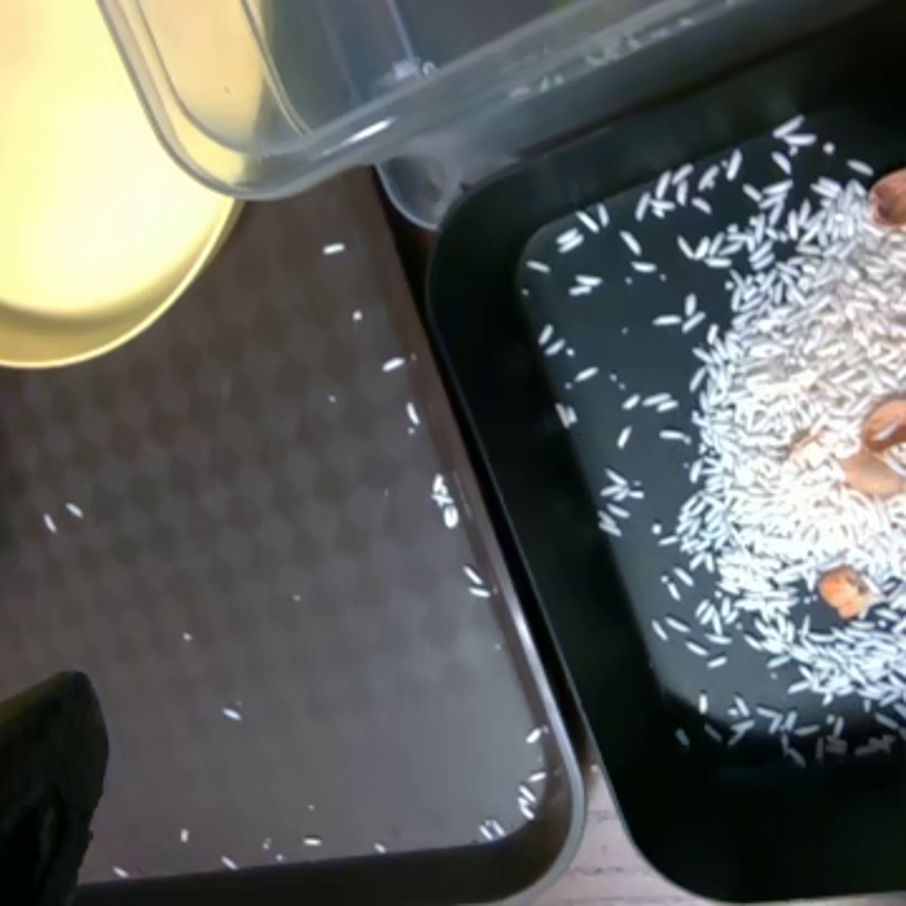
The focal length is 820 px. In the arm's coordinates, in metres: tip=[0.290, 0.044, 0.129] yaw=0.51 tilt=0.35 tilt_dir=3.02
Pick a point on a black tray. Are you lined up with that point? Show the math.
Black tray: at (758, 829)
Spot straight below the gripper: (642, 471)
Error right in the image ≈ 0.038 m
Error up in the image ≈ -0.094 m
Image right, in the arm's axes = (cos(yaw), sin(yaw)) = (cos(0.51), sin(0.51)) = (0.873, 0.488)
Image up, in the arm's axes = (-sin(yaw), cos(yaw)) = (-0.488, 0.873)
Move = error right · image right + error up · image up = 0.038 · (0.873, 0.488) + (-0.094) · (-0.488, 0.873) = (0.079, -0.064) m
New position = tip + move = (0.290, 0.044) + (0.079, -0.064) = (0.369, -0.020) m
Distance to move = √(0.079² + (-0.064)²) = 0.102 m
Lined up (within 0.02 m)? 0.102 ≥ 0.02, so no
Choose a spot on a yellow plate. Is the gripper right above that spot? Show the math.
Yellow plate: at (13, 215)
Spot straight below the gripper: (642, 471)
Error right in the image ≈ -0.204 m
Error up in the image ≈ 0.069 m
Image right, in the arm's axes = (cos(yaw), sin(yaw)) = (cos(0.51), sin(0.51)) = (0.873, 0.488)
Image up, in the arm's axes = (-sin(yaw), cos(yaw)) = (-0.488, 0.873)
Move = error right · image right + error up · image up = -0.204 · (0.873, 0.488) + 0.069 · (-0.488, 0.873) = (-0.212, -0.039) m
New position = tip + move = (0.290, 0.044) + (-0.212, -0.039) = (0.078, 0.005) m
Distance to move = √((-0.212)² + (-0.039)²) = 0.216 m
Lined up (within 0.02 m)? 0.216 ≥ 0.02, so no
